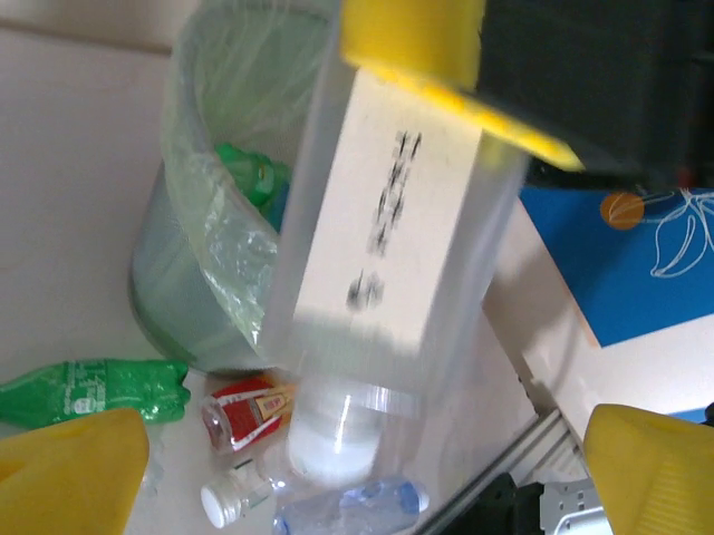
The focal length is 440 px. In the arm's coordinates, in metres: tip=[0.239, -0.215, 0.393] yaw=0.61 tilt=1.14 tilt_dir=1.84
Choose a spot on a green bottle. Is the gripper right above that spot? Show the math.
Green bottle: pixel (68, 390)
Spot straight below the gripper: (92, 520)
Error right in the image ≈ -0.048 m
Error up in the image ≈ 0.083 m
Image right, in the arm's axes = (cos(yaw), sin(yaw)) = (cos(0.61), sin(0.61)) = (0.820, 0.573)
Image up, in the arm's axes = (-sin(yaw), cos(yaw)) = (-0.573, 0.820)
Move = error right * image right + error up * image up = -0.048 * (0.820, 0.573) + 0.083 * (-0.573, 0.820) = (-0.087, 0.041) m
Goal = tip + move = (0.239, -0.215) + (-0.087, 0.041) = (0.152, -0.174) m
Distance to move = sqrt((-0.087)^2 + 0.041^2) = 0.096 m
Lined up (within 0.02 m)? 0.096 >= 0.02, so no
